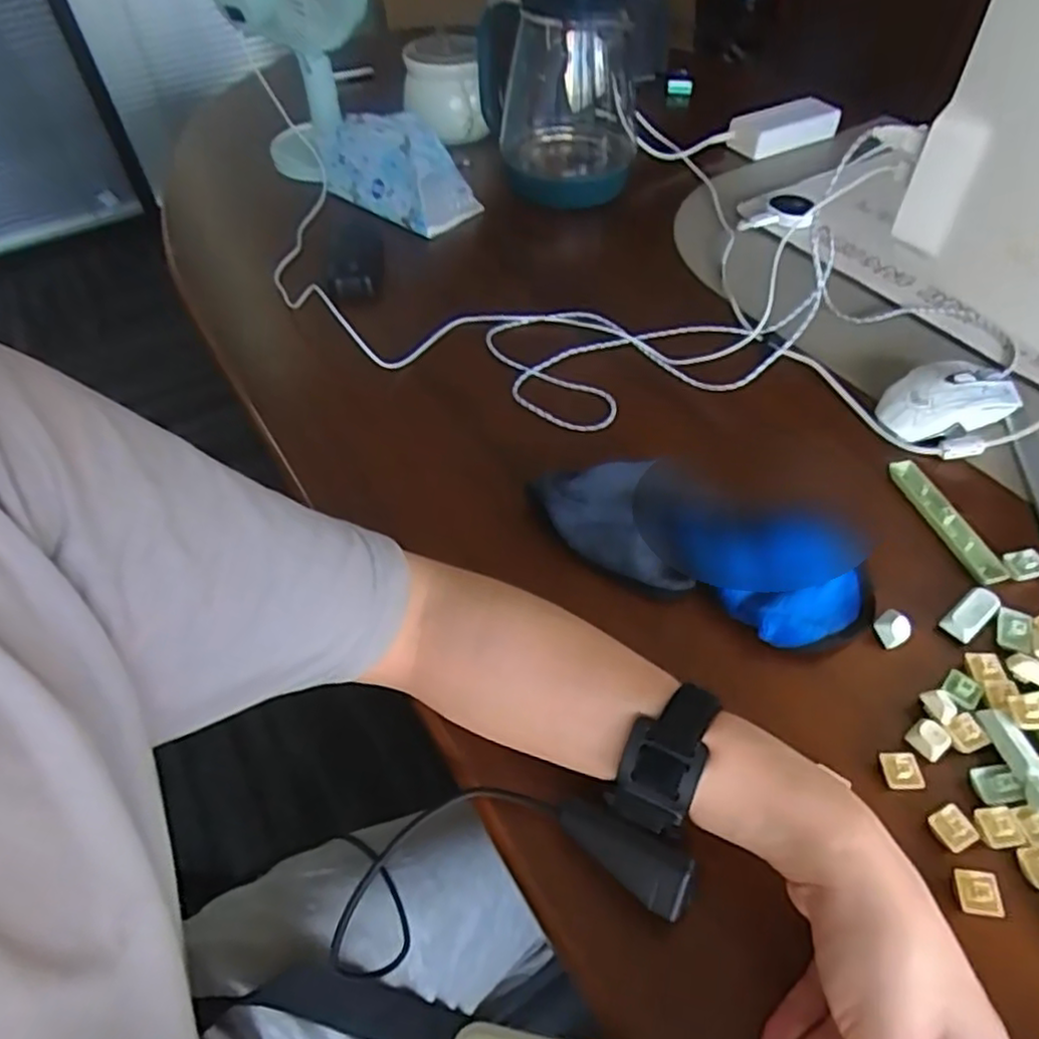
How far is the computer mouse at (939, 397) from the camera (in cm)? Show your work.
Edge pixels: (875, 416), (1016, 388)
Real size: about 11.5 cm
Size in the image = sqrt((1016 - 875)^2 + (416 - 388)^2) = 144 px
Focal length: about 680 px
Depth = focal length * real size / size in the image = 680 * 11.5 / 144 = 54.3 cm
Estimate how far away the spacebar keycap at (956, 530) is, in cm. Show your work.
Edge pixels: (895, 461), (998, 583)
Real size: about 11.3 cm
Size in the image = sqrt((998 - 895)^2 + (583 - 461)^2) = 160 px
Depth = focal length * real size / size in the image = 680 * 11.3 / 160 = 48.0 cm
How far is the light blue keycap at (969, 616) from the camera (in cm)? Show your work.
Edge pixels: (992, 592), (950, 636)
Real size: about 3.9 cm
Size in the image = sqrt((992 - 950)^2 + (636 - 592)^2) = 61 px
Depth = focal length * real size / size in the image = 680 * 3.9 / 61 = 43.5 cm
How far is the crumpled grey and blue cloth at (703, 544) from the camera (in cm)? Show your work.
Edge pixels: (532, 492), (870, 605)
Real size: about 24.1 cm
Size in the image = sqrt((870 - 532)^2 + (605 - 492)^2) = 356 px
Depth = focal length * real size / size in the image = 680 * 24.1 / 356 = 46.0 cm
